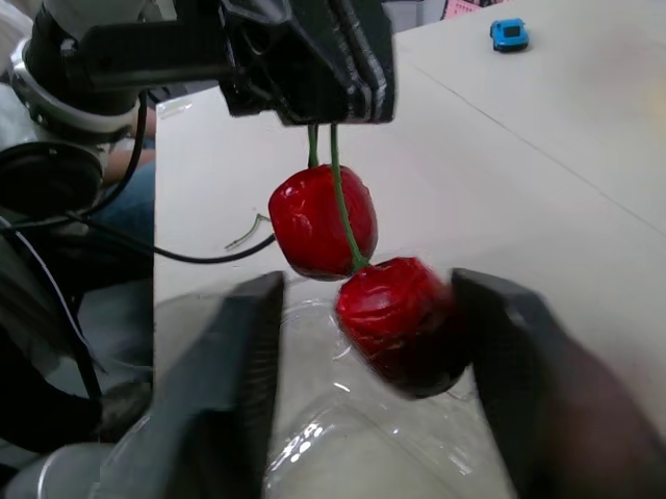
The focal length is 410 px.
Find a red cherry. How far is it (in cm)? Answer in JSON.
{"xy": [396, 314], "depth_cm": 7.7}
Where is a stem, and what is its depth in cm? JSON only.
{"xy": [359, 260], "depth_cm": 9.4}
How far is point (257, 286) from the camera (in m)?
0.09
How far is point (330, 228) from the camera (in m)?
0.09
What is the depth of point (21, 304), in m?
0.86
